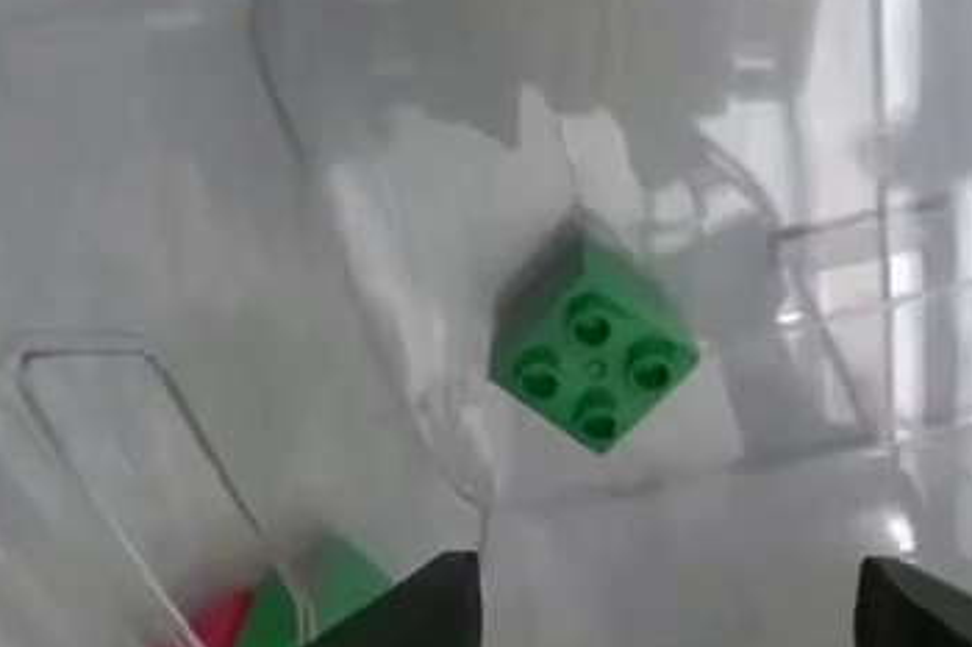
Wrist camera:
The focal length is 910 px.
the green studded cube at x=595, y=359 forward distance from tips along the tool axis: 9 cm
